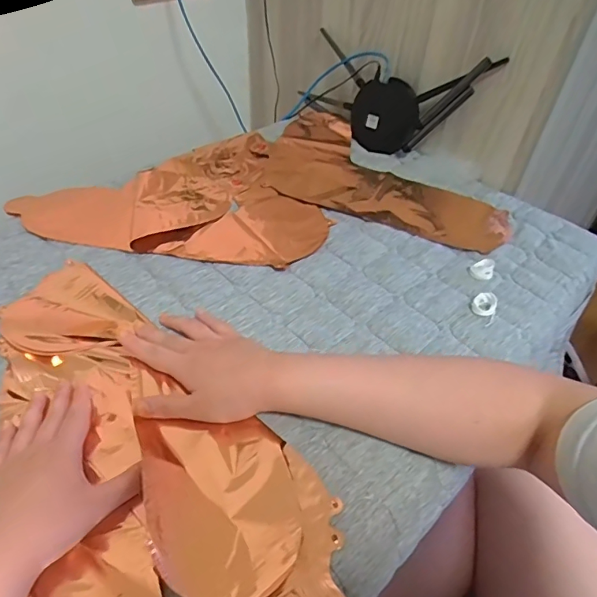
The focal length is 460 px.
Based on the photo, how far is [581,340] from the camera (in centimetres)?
159.9

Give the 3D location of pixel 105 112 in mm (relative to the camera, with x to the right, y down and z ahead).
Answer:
(-362, -349, 866)

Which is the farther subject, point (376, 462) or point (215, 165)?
point (215, 165)

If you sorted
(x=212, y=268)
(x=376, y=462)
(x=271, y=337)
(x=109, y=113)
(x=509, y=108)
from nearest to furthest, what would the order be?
(x=376, y=462)
(x=271, y=337)
(x=212, y=268)
(x=509, y=108)
(x=109, y=113)

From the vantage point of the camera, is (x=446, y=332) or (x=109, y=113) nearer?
(x=446, y=332)

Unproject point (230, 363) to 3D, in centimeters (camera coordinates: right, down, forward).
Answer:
(-6.3, 5.9, 42.1)

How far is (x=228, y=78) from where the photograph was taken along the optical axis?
947 mm

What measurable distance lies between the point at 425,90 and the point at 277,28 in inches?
12.89

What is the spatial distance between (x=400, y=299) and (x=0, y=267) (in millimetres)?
469

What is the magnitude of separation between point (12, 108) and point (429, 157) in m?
0.721

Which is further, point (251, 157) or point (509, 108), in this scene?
point (251, 157)

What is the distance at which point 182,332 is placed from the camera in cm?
47.6

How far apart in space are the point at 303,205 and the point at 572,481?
1.491ft

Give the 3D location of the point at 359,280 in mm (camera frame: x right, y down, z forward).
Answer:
(73, -22, 550)

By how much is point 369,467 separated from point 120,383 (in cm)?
24.5

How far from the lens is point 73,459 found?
1.196 ft

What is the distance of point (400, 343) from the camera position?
1.613ft

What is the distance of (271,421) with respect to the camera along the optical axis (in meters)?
0.430

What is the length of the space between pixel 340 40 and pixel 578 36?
36.5cm

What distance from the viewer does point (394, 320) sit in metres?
0.512

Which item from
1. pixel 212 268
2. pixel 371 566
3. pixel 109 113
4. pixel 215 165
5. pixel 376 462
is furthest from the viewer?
pixel 109 113

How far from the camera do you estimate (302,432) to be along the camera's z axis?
423 millimetres

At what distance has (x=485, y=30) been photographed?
0.602 meters
